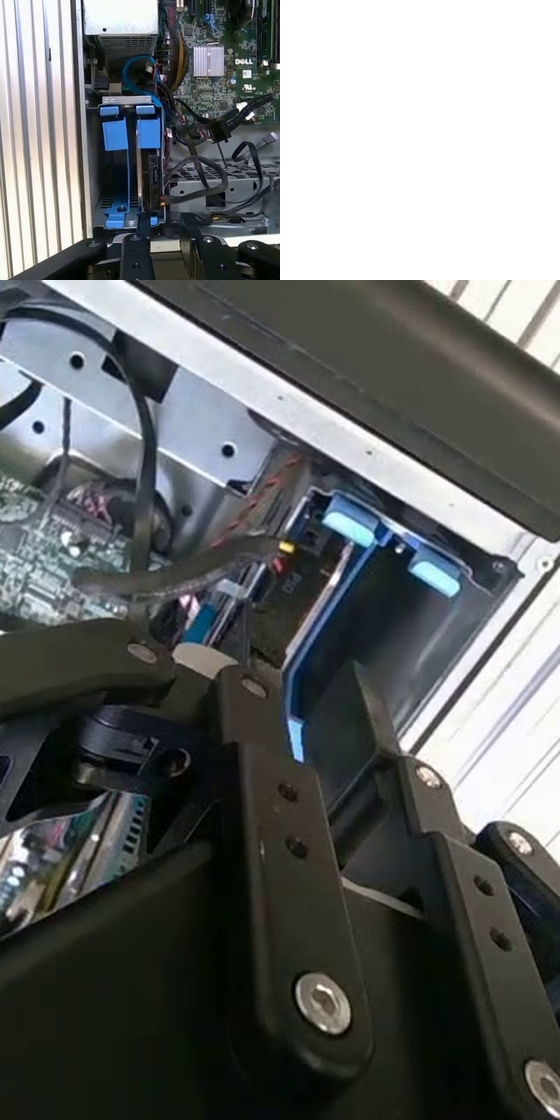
Distance (the disk @ (x=149, y=175), the surface at (x=180, y=115)) = 15.1 cm.
depth reading for the surface at (x=107, y=70) = 27.8 cm.
the surface at (x=144, y=210) observed depth = 23.9 cm.
foreground pick, the surface at (x=97, y=200) vs the disk @ (x=149, y=175) = The disk @ (x=149, y=175).
point-to-point distance the surface at (x=107, y=70)–the surface at (x=97, y=200) = 14.9 cm.
distance the surface at (x=8, y=22) to the surface at (x=144, y=210) = 32.9 cm.
